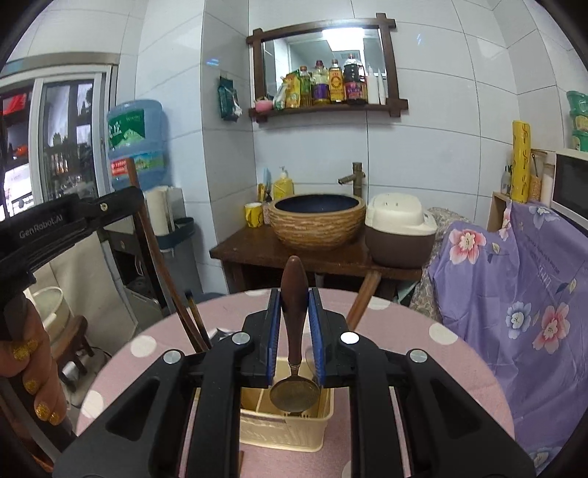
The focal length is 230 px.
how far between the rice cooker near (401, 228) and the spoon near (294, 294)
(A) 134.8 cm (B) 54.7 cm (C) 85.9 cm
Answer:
(B)
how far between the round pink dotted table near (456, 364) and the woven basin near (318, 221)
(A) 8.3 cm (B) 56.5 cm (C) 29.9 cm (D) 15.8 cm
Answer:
(B)
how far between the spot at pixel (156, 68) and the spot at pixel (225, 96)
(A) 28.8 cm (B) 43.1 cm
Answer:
(B)
